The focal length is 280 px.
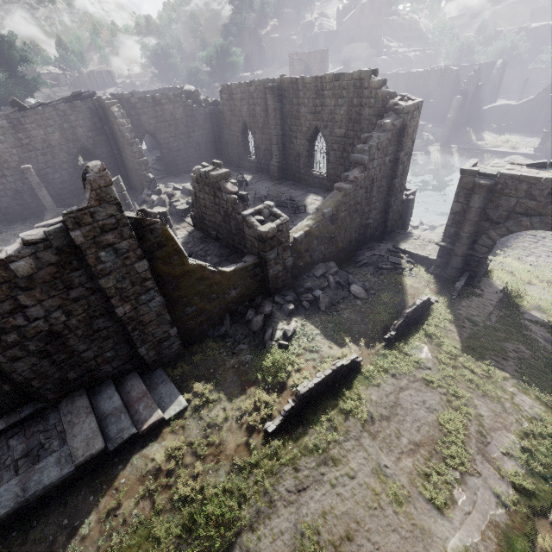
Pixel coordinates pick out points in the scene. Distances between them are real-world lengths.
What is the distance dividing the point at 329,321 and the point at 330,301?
4.32ft

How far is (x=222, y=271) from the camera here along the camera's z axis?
413 inches

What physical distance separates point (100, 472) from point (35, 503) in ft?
4.53

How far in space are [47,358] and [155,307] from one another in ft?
10.1

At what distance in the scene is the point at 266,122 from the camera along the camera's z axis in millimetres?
21906

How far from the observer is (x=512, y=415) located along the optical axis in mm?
8117

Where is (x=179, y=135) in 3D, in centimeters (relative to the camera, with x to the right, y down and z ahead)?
(-904, -1318, 2595)

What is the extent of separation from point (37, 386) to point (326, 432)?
8.38m

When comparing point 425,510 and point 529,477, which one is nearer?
point 425,510

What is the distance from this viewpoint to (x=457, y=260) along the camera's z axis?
45.7 feet

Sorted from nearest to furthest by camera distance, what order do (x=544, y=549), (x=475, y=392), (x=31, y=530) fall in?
(x=544, y=549)
(x=31, y=530)
(x=475, y=392)

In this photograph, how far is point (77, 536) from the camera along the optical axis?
6.46 meters

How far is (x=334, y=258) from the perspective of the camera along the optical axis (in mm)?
15414

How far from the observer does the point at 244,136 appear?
82.4ft

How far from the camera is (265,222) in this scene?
11312mm

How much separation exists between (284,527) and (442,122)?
56.7 metres

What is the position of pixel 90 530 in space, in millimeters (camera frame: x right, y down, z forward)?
(-4375, 6007, 6527)

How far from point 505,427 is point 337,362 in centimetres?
490

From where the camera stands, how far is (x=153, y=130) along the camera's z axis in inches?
958

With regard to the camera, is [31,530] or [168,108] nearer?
[31,530]

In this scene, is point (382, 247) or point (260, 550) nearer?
point (260, 550)

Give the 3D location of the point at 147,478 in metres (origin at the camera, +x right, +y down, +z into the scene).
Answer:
(-3.42, 5.36, 7.32)

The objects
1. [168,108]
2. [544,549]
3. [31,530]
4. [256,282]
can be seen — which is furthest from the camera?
[168,108]
